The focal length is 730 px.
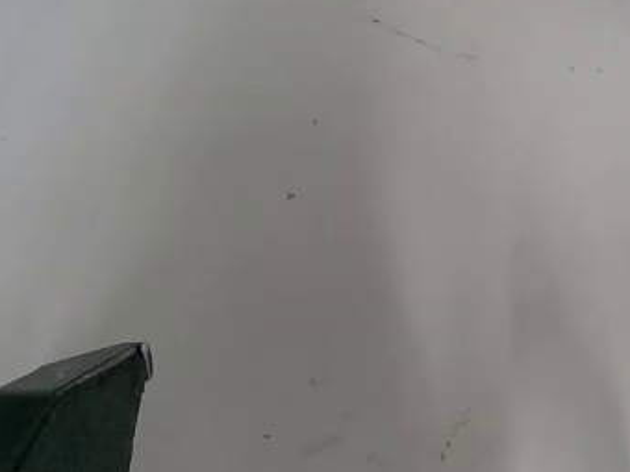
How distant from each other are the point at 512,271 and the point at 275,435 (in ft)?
0.192

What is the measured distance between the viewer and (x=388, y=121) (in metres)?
0.169

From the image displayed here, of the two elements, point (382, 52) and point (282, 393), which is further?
point (382, 52)

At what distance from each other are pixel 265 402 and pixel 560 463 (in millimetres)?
52

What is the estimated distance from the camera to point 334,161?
6.32 inches

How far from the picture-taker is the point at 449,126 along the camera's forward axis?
16.9cm

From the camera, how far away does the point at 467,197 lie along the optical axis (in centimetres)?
15.8

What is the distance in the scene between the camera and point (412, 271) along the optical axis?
0.145 m

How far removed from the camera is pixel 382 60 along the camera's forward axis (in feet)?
0.593

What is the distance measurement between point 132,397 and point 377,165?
84 mm

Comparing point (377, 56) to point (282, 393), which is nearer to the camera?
point (282, 393)

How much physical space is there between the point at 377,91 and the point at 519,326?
6.8 cm

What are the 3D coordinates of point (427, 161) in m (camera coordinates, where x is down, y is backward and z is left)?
(-0.016, -0.162, -0.025)

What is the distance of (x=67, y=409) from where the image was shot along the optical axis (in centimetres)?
7.5

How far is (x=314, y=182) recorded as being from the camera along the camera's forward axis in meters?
0.157

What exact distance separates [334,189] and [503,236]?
0.037 m

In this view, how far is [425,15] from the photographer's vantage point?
0.628 ft

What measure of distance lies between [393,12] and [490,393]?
10.7cm

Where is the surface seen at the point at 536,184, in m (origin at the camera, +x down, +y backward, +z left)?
(-0.011, -0.161, -0.049)

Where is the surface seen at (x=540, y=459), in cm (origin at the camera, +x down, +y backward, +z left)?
(3.8, -12.0, -3.9)
